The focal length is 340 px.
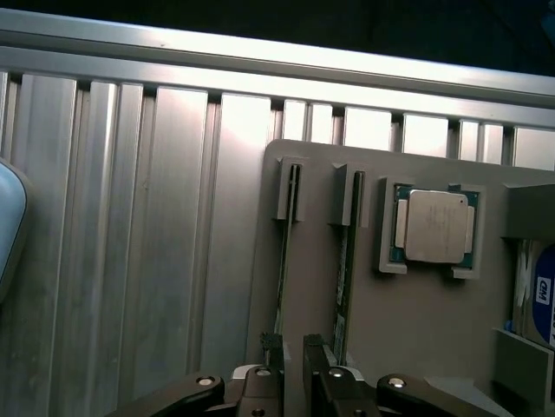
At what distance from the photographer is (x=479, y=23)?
1.139 meters

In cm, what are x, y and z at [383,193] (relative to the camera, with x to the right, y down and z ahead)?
(6.5, -1.2, 20.7)

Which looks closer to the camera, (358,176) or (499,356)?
(358,176)

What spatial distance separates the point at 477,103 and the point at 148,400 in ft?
0.830

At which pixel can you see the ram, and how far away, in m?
(284,260), 0.192 m

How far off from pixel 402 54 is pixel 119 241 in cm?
116.2

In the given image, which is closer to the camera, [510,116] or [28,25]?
[28,25]

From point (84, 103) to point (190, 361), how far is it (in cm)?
17.3

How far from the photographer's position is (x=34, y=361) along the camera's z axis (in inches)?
7.98

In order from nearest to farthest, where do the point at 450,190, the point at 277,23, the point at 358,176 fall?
the point at 358,176
the point at 450,190
the point at 277,23

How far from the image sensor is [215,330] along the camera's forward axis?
211 mm

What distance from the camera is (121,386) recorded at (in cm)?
20.7

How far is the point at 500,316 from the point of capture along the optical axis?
0.221 metres

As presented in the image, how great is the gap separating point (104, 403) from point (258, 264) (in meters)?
0.126

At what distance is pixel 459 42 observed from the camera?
3.701 ft

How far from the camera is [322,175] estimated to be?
0.213m

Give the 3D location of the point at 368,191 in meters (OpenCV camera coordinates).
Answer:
(0.051, -0.012, 0.190)

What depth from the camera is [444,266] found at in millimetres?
216
